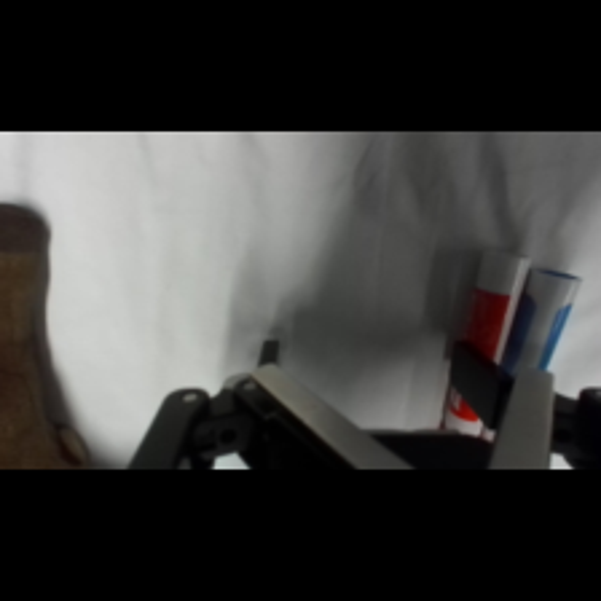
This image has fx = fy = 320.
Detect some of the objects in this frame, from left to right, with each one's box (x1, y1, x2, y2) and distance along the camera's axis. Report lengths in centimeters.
- red and white marker: [443, 252, 531, 437], 13.9 cm
- blue and white marker: [502, 271, 582, 376], 13.6 cm

